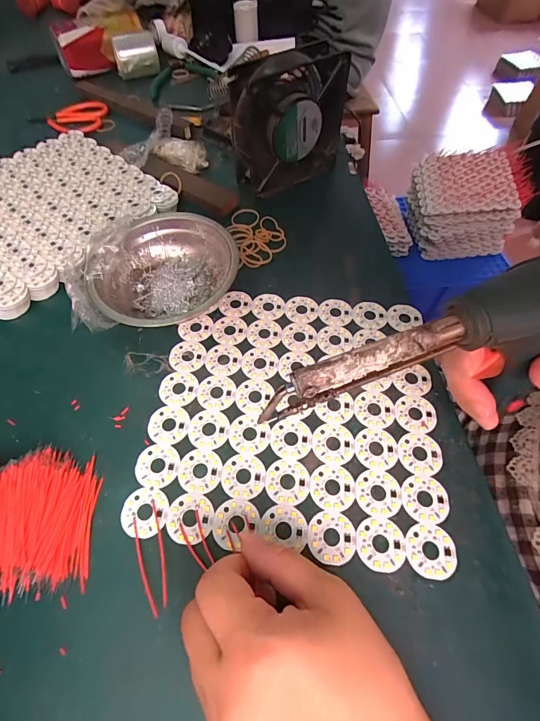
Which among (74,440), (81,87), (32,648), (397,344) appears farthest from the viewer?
(81,87)

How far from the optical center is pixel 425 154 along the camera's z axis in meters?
2.28

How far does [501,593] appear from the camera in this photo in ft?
0.74

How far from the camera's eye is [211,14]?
27.63 inches

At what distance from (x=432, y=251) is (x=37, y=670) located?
3.736 feet

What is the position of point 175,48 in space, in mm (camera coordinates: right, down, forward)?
(-163, -536, 607)

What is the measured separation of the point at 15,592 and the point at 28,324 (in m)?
0.22

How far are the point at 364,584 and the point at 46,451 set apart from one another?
0.23m

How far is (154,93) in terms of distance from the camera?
555mm

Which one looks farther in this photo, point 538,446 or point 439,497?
point 538,446

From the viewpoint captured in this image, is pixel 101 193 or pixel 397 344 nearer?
pixel 397 344

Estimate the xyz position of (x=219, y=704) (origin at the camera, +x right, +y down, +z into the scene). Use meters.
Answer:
(-0.021, 0.139, 0.149)

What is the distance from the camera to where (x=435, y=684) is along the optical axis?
203 millimetres

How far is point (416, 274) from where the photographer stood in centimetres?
102.9

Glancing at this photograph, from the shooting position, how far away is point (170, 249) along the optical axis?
357mm

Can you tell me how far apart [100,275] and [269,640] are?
11.18 inches

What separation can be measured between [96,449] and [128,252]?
0.612 ft

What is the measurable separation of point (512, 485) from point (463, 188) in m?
0.92

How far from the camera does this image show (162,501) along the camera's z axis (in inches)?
9.68

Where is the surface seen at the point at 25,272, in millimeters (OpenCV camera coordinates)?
(-230, -83, 333)

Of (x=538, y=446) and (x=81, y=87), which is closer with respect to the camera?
(x=538, y=446)

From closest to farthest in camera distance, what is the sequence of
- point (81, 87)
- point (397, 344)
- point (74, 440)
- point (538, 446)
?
point (397, 344)
point (74, 440)
point (538, 446)
point (81, 87)

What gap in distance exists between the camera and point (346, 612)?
0.17 metres
